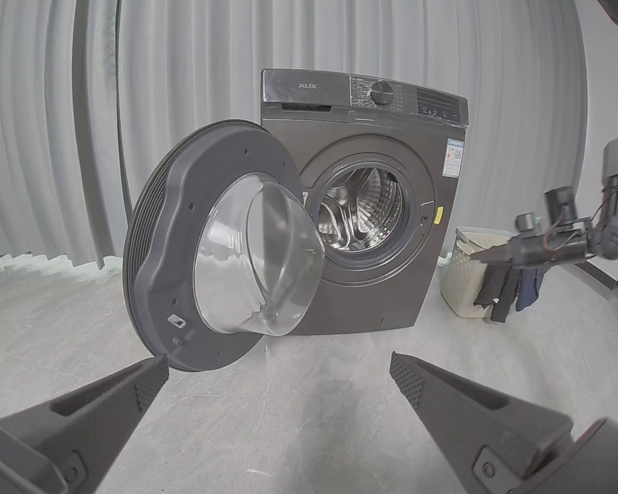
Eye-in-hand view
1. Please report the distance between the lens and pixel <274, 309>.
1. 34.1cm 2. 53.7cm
1
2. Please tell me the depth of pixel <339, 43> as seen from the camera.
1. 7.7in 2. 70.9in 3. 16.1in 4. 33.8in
4
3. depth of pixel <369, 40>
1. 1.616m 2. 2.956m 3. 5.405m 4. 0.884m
4
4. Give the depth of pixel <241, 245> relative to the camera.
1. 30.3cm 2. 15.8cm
1
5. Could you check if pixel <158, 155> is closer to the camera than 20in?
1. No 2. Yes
1
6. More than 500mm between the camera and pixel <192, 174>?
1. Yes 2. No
2
